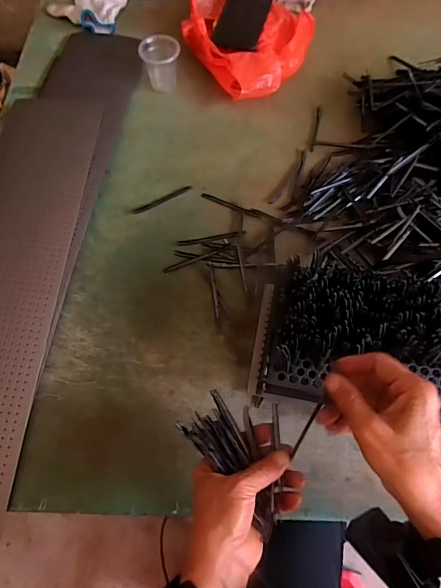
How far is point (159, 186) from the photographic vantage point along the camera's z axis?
0.611m

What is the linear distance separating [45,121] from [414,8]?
2.389ft

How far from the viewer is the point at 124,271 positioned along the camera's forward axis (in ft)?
1.803

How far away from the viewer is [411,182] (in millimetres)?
565

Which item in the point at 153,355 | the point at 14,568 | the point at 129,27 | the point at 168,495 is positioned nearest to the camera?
the point at 168,495

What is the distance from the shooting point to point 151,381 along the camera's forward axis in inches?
18.87

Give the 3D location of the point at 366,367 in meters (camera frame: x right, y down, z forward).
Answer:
(0.119, 0.060, 0.332)

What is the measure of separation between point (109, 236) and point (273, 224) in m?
0.230

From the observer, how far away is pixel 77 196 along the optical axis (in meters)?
0.583

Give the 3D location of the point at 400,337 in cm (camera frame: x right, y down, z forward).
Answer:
(16.8, 4.1, 38.0)

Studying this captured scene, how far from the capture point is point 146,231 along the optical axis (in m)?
0.575

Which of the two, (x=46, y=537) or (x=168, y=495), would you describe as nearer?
(x=168, y=495)

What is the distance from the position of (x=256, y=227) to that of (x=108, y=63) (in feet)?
1.340

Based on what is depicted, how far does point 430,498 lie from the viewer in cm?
27.4

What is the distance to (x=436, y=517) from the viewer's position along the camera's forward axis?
0.889 ft

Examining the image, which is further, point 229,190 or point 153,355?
point 229,190

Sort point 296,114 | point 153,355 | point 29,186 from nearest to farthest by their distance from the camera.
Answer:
point 153,355 → point 29,186 → point 296,114

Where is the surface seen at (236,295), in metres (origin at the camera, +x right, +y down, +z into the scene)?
(0.020, 0.002, 0.527)

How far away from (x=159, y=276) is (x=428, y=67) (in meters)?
0.523

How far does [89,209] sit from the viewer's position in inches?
22.78

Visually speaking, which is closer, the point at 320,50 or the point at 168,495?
the point at 168,495

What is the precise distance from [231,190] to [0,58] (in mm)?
940

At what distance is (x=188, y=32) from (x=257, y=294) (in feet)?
1.637
